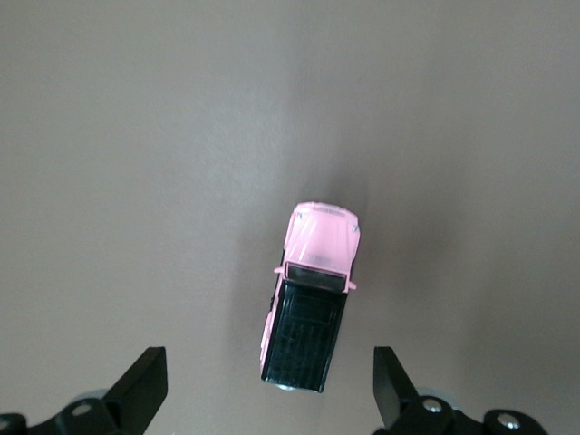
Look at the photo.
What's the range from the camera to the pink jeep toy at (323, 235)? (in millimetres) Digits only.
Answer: 228
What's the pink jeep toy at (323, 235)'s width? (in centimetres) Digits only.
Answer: 4.5
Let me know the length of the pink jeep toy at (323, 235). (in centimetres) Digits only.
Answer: 12.5
